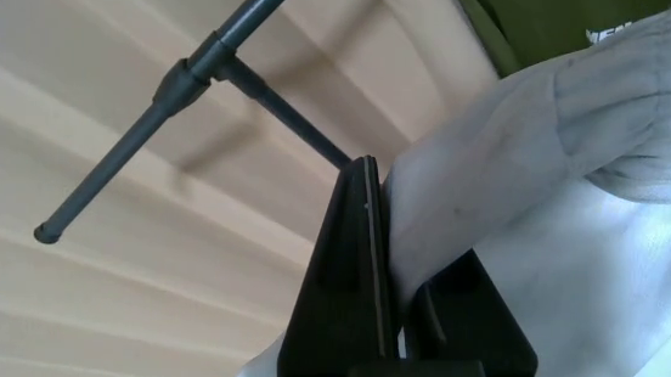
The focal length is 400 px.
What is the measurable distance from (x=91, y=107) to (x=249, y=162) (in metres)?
0.233

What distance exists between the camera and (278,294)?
0.912 meters

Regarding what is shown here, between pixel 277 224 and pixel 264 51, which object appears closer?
pixel 264 51

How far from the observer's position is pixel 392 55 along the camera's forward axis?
62.0cm

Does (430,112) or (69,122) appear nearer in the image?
(69,122)

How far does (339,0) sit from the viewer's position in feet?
1.807

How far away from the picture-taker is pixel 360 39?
59.9cm

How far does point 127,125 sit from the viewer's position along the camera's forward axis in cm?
54.1

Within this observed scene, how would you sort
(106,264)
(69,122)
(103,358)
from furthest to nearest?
(103,358)
(106,264)
(69,122)

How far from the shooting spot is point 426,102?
69.5 centimetres

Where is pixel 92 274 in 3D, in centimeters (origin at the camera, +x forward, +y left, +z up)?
(75.3, 44.4, -15.7)

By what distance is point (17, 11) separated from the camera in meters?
0.461

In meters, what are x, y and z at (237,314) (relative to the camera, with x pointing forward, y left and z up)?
(0.906, 0.219, -0.279)

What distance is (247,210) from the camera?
68.0 centimetres

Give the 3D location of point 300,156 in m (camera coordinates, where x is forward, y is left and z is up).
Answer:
(0.725, 0.063, 0.058)

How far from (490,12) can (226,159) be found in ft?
1.450

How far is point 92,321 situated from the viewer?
82.8 cm

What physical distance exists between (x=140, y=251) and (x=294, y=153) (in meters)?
0.315

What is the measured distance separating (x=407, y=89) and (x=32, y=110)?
52.5 centimetres

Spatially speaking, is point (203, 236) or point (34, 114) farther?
point (203, 236)

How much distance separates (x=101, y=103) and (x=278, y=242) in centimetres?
38.2

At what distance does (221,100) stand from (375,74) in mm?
243

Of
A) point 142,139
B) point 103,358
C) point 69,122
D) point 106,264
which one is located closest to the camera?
point 142,139
